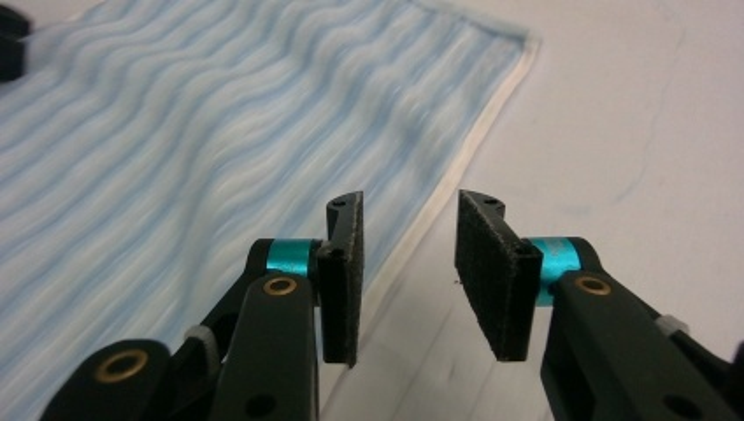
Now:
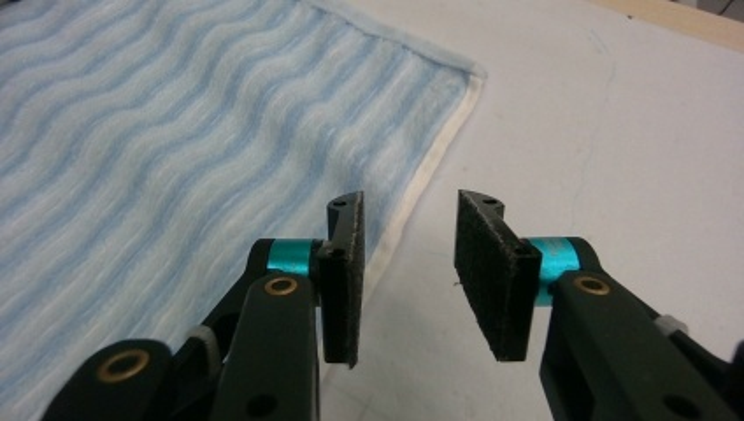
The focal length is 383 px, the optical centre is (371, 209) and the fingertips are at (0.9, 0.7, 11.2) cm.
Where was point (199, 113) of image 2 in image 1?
[280, 73]
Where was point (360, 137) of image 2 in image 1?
[421, 96]
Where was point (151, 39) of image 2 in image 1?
[237, 16]
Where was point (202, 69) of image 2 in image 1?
[284, 36]
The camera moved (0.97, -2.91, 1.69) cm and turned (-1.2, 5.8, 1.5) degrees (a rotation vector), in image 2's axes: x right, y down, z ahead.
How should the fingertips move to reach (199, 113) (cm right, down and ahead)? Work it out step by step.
In image 1: (280, 73)
Lens distortion: small
Corrected for the turn = (280, 73) rotated by (1.2, -5.8, -1.5) degrees = (233, 63)
Disparity in y = 63 - 113 = -50 px
Pixels from centre = 63 - 209 = -146 px
Depth = (focal length · move down - pixels from centre · move ahead) / disparity = (383 · (-2.91) - (-146) · 1.69) / (-50) = (-1114.53 - (-246.74)) / (-50) = -867.79 / (-50) = 17.4 cm
Right of the camera = (x - centre x) · depth / focal length = (199 - 371) · 17.4 / 383 = -7.8 cm
Down from the camera = (y - centre y) · depth / focal length = (113 - 209) · 17.4 / 383 = -4.4 cm
From the fingertips = (right, down, depth) - fingertips = (-7.8, -4.4, 17.4) - (0.9, 0.7, 11.2) = (-8.7, -5.1, 6.2) cm
Between the fingers? no
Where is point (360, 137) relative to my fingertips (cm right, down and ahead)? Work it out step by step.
In image 1: (421, 96)
Lens distortion: small
Corrected for the turn = (421, 96) rotated by (1.2, -5.8, -1.5) degrees = (379, 87)
Disparity in y = 87 - 137 = -50 px
Pixels from centre = 87 - 209 = -122 px
Depth = (focal length · move down - pixels from centre · move ahead) / disparity = (383 · (-2.91) - (-122) · 1.69) / (-50) = (-1114.53 - (-206.18)) / (-50) = -908.35 / (-50) = 18.2 cm
Right of the camera = (x - centre x) · depth / focal length = (360 - 371) · 18.2 / 383 = -0.5 cm
Down from the camera = (y - centre y) · depth / focal length = (137 - 209) · 18.2 / 383 = -3.4 cm
From the fingertips = (right, down, depth) - fingertips = (-0.5, -3.4, 18.2) - (0.9, 0.7, 11.2) = (-1.4, -4.1, 7.0) cm
Between the fingers? no
